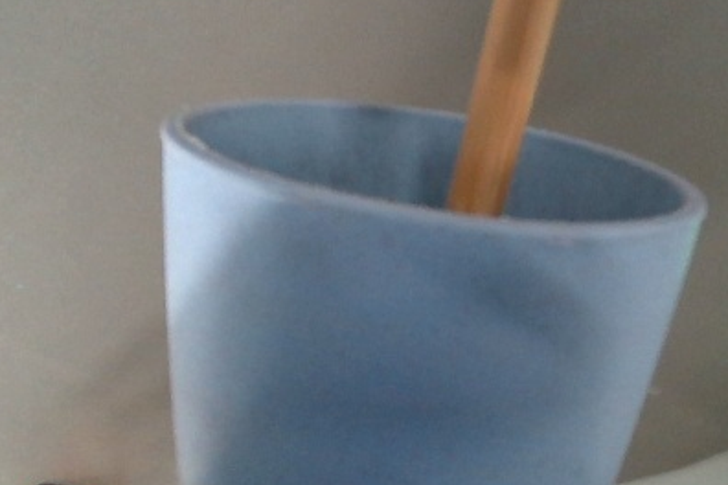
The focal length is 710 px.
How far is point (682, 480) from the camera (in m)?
0.89
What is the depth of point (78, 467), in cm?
119.6
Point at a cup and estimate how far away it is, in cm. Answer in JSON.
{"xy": [412, 379], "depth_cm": 8.1}
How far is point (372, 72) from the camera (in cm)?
51.6
